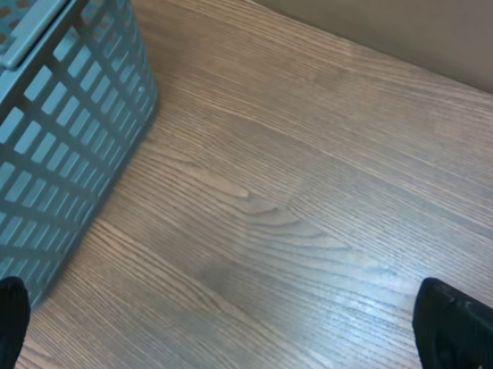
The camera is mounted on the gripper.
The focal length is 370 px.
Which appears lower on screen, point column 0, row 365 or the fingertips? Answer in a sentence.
Point column 0, row 365 is lower in the camera image.

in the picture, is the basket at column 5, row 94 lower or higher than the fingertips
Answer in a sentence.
The basket at column 5, row 94 is higher in the picture.

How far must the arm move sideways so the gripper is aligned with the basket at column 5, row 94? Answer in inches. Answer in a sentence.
The lateral shift required before the jaws line up with the basket at column 5, row 94 is 4.9 in to the left.

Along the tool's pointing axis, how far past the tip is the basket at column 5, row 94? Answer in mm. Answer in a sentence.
Counting only the direction the gripper points, the basket at column 5, row 94 is ahead of the jaw tips by 145 mm.

